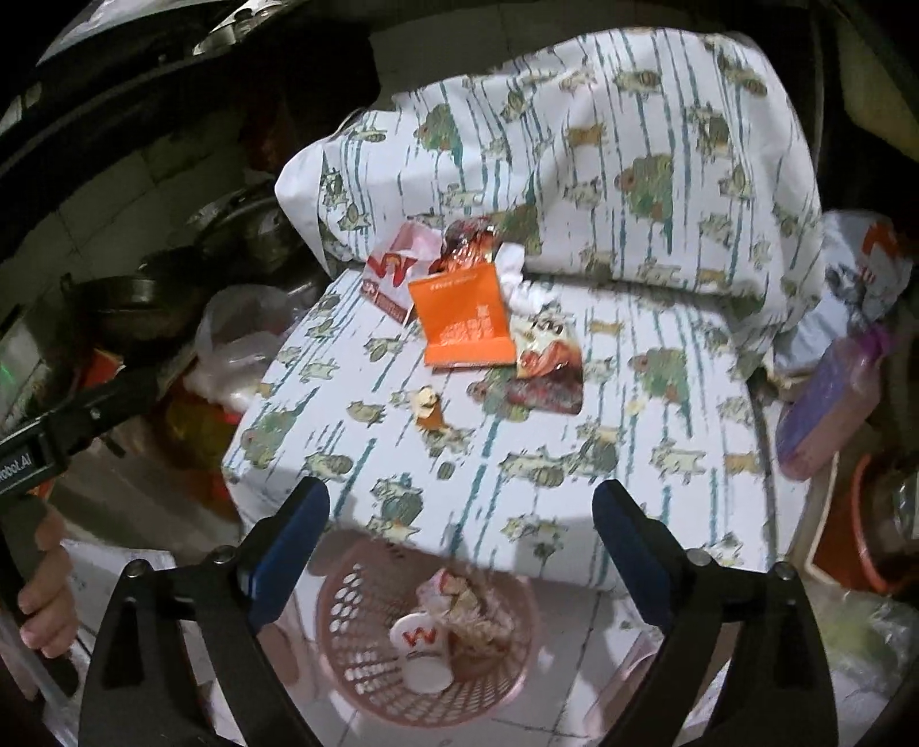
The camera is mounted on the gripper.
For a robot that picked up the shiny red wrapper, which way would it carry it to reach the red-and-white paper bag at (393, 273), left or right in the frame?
Left.
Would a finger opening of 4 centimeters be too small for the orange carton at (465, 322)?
Yes.
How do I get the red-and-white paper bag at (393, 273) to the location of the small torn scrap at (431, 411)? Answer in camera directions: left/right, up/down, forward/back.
Right: 5.7 centimeters; down: 16.4 centimeters; back: 10.7 centimeters.
